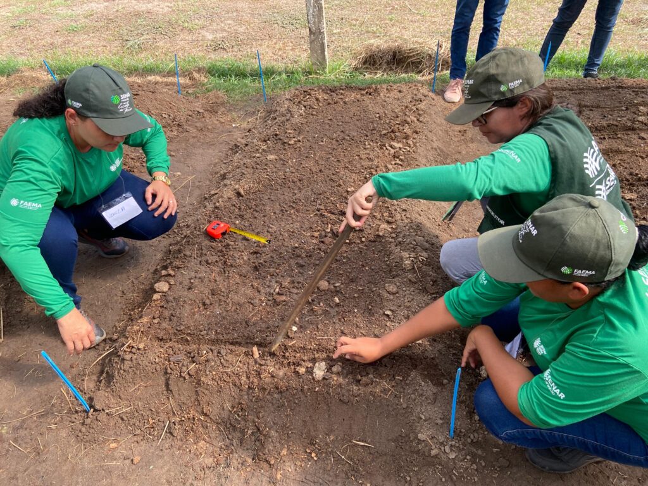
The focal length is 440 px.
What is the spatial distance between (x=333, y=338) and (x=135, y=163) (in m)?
2.77

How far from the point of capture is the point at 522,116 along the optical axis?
6.09 ft

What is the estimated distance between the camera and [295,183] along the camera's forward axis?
3.41 m

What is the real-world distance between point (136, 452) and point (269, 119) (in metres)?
3.15

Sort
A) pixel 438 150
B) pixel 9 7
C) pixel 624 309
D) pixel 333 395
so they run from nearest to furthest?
1. pixel 624 309
2. pixel 333 395
3. pixel 438 150
4. pixel 9 7

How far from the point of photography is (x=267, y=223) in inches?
121

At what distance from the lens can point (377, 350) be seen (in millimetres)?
1961

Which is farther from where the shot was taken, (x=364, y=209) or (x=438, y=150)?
(x=438, y=150)

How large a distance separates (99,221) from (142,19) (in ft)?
21.8

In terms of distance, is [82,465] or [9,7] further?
[9,7]

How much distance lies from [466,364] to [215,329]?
1304 mm

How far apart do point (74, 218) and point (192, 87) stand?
3100 mm

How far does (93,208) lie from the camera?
265 cm

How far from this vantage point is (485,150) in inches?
155

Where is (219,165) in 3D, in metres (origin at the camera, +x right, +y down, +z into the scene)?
(-0.95, -0.71, 4.00)

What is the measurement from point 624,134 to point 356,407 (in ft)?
11.6

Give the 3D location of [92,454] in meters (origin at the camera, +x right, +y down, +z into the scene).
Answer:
(-1.09, 0.99, 2.06)

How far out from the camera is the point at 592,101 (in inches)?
166

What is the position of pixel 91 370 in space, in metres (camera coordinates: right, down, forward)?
(-1.28, 0.70, 2.42)

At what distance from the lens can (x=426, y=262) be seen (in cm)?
259

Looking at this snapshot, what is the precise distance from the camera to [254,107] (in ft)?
15.7

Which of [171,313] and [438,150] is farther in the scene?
[438,150]

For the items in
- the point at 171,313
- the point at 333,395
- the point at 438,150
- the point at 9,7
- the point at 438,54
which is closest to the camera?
the point at 333,395
